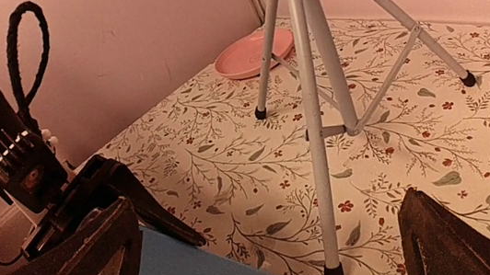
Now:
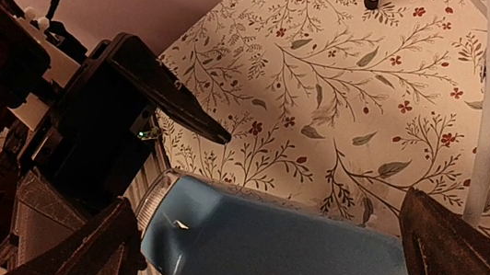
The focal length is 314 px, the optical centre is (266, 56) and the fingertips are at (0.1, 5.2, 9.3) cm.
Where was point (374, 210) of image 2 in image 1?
[265, 257]
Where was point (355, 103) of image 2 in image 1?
[247, 186]
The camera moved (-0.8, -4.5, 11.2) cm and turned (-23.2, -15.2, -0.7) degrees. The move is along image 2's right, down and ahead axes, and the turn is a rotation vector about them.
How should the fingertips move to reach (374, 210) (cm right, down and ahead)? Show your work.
Match in image 1: (265, 257)
Lens distortion: too large to triangulate
Depth by eye ~ 24.1 cm
Right of the camera ~ 9.4 cm
Down from the camera ~ 13.5 cm
From the fingertips = (right, down, depth) - fingertips = (9.4, 13.5, 24.1) - (0.1, 5.2, 9.3) = (9.3, 8.3, 14.8) cm
If I closed now, would that point be between the fingertips? no
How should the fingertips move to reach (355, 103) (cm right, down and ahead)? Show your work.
Match in image 1: (247, 186)
Lens distortion: too large to triangulate
Depth by eye ~ 32.7 cm
Right of the camera ~ 9.6 cm
Down from the camera ~ 5.1 cm
From the fingertips = (right, down, depth) - fingertips = (9.6, 5.1, 32.7) - (0.1, 5.2, 9.3) = (9.5, -0.1, 23.4) cm
If I closed now, would that point be between the fingertips? no
